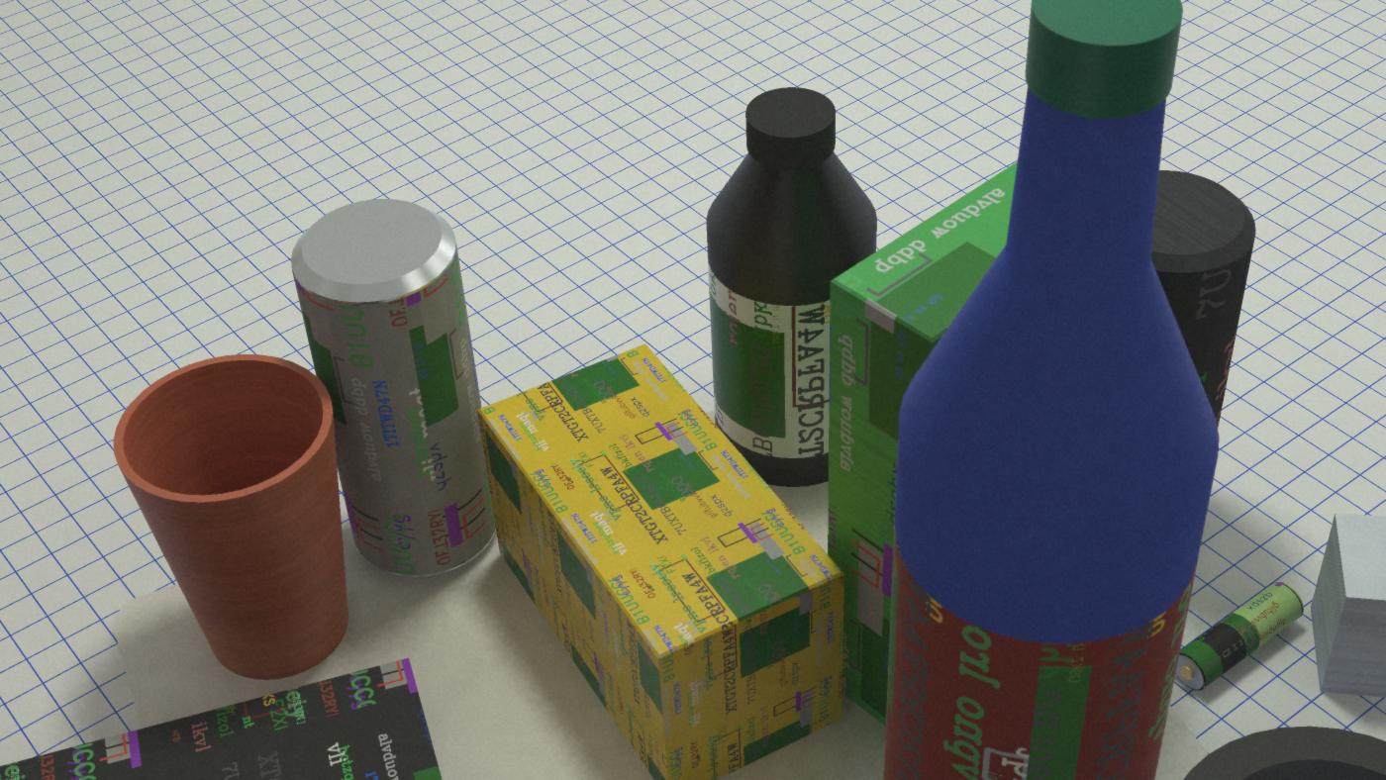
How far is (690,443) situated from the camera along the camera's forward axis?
62.9 centimetres

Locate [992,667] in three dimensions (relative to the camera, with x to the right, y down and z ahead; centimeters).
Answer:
(7.3, 6.8, 46.9)

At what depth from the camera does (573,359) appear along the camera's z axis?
2.539 ft

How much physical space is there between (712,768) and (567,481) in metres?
0.102

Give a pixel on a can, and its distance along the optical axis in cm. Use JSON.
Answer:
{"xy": [398, 382], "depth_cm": 62.1}

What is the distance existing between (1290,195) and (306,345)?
42.8 cm

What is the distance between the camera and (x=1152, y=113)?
0.390 metres

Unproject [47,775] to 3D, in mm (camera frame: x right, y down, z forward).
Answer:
(-205, 122, 609)

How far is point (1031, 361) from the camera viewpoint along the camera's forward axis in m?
0.424

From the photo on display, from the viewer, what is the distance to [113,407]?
0.764 metres

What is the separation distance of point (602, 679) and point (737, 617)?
0.076 metres

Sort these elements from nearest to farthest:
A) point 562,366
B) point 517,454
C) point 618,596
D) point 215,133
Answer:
point 618,596 → point 517,454 → point 562,366 → point 215,133

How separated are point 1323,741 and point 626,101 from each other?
46.6cm

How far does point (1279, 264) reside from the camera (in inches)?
31.54

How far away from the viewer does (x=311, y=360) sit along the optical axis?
78.0 centimetres

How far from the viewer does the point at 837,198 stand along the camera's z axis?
2.120 feet

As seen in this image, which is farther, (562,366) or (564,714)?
(562,366)

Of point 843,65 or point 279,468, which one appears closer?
point 279,468

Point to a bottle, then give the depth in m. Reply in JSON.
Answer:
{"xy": [781, 283], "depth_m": 0.649}
